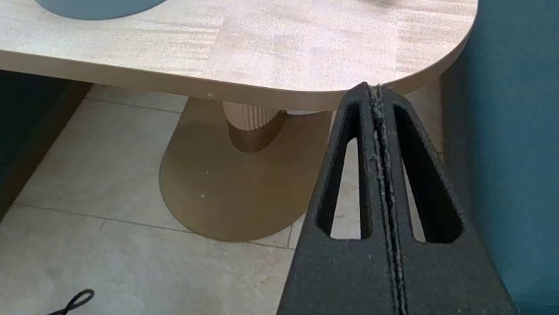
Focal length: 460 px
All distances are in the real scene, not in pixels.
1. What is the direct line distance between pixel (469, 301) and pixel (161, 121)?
~1.152 m
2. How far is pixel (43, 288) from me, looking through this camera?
~0.947 m
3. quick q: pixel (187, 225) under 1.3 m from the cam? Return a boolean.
true
